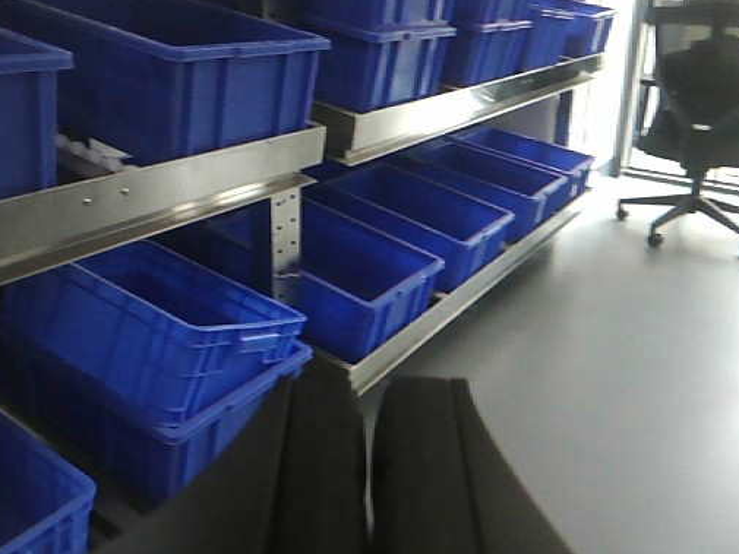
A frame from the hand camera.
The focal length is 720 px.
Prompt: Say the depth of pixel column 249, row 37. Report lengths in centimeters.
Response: That's 122.0 cm.

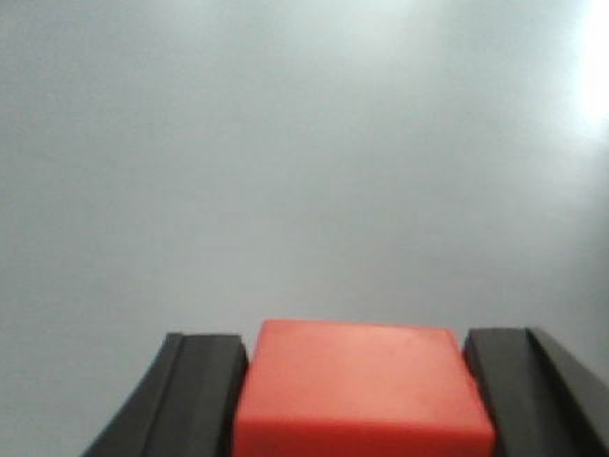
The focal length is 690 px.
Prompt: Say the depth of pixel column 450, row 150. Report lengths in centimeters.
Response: That's 179.9 cm.

